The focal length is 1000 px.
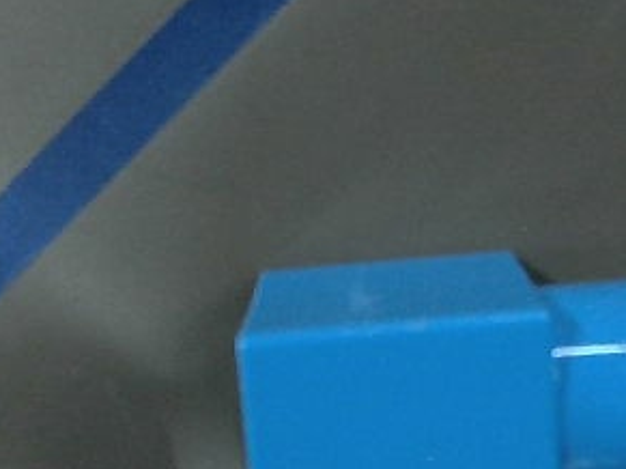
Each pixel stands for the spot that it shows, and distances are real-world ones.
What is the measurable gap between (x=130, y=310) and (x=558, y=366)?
6.4cm

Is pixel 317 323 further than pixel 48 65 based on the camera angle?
No

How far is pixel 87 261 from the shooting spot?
0.491 feet

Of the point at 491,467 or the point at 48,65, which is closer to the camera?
the point at 491,467

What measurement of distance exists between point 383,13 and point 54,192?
0.054 m

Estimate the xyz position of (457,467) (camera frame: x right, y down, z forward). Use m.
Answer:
(0.017, 0.028, 0.120)

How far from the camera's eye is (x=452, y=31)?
13.9cm

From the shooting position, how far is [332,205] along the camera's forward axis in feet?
0.478

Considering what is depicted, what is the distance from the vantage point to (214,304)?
15.0cm

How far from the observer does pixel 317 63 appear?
141 millimetres

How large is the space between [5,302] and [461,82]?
0.074 m

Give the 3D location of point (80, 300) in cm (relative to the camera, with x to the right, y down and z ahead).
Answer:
(-3.4, 0.9, 15.1)

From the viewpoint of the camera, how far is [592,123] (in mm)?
141

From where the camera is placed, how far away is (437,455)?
0.120 metres

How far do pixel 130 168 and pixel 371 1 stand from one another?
42 millimetres

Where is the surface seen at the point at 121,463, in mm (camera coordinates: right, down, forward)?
(-28, 34, 156)

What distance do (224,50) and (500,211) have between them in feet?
0.151

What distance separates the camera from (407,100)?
0.142m

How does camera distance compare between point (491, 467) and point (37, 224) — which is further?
point (37, 224)

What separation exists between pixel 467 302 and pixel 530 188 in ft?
0.094

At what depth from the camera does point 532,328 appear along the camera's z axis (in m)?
0.116
